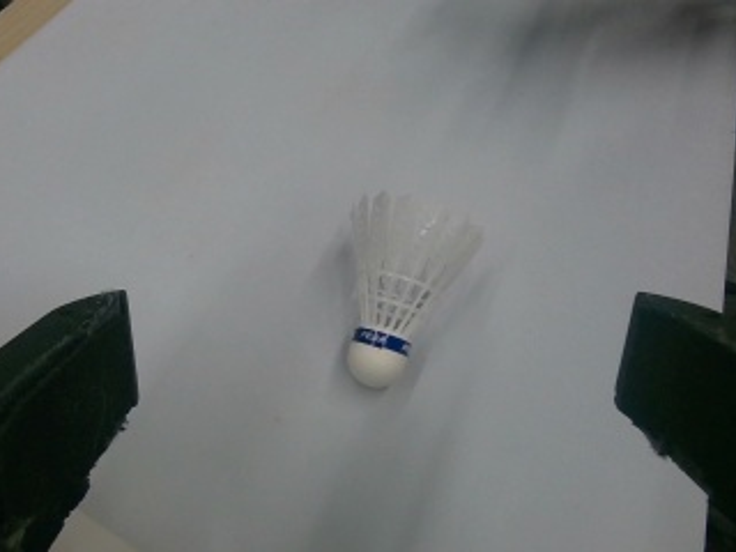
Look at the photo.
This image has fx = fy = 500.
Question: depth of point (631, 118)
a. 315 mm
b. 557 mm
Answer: a. 315 mm

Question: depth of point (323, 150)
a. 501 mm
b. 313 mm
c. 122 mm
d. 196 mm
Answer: b. 313 mm

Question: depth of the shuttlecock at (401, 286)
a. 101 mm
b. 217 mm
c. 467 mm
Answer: b. 217 mm

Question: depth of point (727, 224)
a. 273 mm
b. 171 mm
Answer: a. 273 mm

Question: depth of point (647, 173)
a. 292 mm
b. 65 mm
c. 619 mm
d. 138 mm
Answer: a. 292 mm

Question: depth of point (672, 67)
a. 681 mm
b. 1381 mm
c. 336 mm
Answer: c. 336 mm

